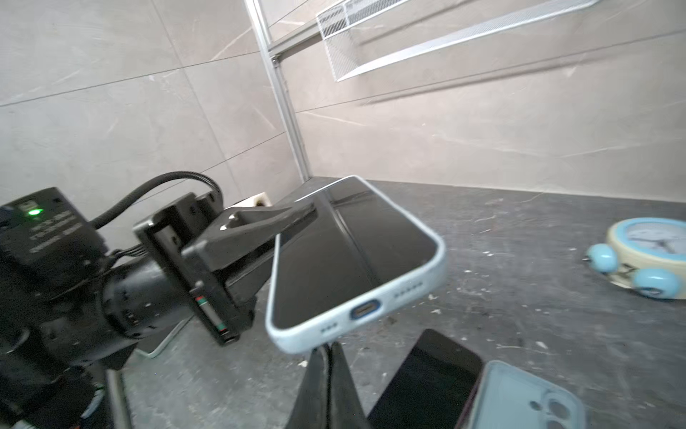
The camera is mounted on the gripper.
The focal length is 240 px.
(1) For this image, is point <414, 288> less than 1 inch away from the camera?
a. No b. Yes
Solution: a
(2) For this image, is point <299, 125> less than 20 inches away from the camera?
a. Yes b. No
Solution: b
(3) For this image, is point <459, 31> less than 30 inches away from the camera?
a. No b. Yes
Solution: b
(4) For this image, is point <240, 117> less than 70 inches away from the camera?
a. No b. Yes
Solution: b
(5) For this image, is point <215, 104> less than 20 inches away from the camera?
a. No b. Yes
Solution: a
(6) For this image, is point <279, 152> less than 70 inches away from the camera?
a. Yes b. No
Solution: a
